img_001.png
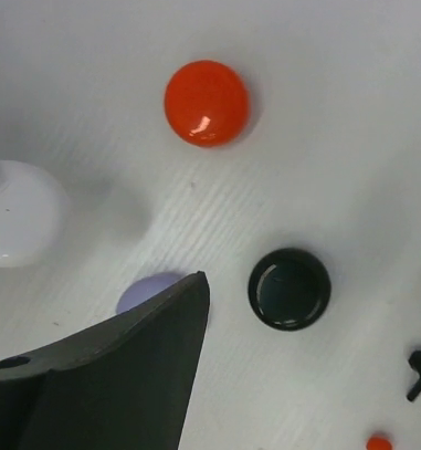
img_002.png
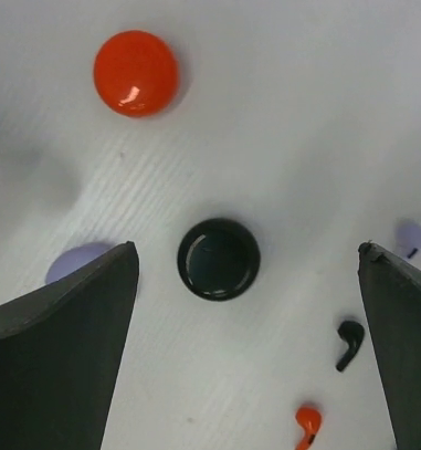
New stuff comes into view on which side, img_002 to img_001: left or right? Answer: left
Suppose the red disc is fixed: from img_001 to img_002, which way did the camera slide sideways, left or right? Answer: right
